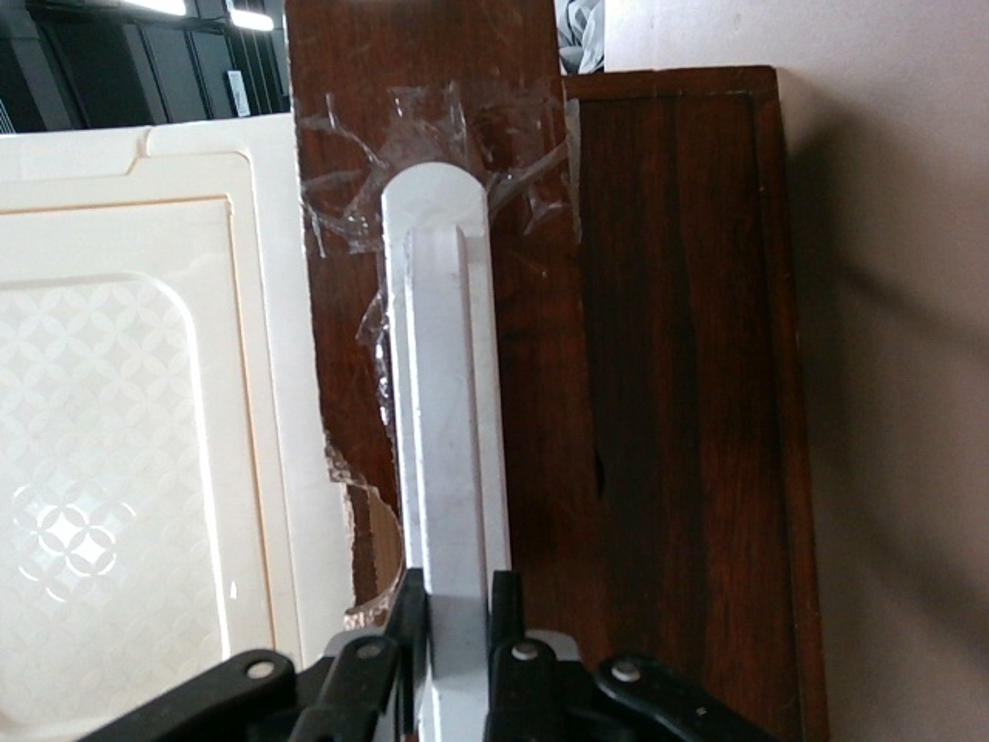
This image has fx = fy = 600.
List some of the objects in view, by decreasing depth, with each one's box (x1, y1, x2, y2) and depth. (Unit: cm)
1. dark wooden cabinet: [566, 68, 827, 739]; 27.8 cm
2. dark brown wooden board: [286, 0, 827, 740]; 27.6 cm
3. white plastic panel: [0, 116, 352, 740]; 27.6 cm
4. clear plastic tape: [564, 99, 583, 244]; 17.9 cm
5. clear plastic tape: [298, 80, 579, 445]; 17.5 cm

